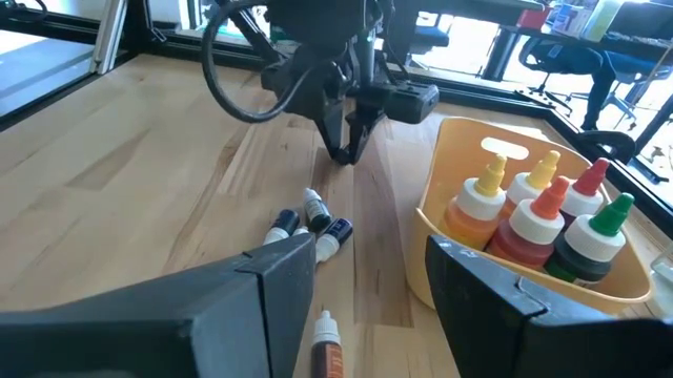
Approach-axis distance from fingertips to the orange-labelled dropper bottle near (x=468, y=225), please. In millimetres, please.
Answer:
100 mm
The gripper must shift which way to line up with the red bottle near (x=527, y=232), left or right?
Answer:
right
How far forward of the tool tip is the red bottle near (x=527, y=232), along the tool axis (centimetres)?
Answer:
8.8 cm
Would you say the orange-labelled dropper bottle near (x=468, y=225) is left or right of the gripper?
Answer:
right
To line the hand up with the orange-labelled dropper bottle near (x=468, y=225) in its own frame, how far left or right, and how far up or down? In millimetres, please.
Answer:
right 69 mm and down 40 mm
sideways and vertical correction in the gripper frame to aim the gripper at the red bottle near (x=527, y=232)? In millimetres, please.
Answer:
right 101 mm and down 39 mm
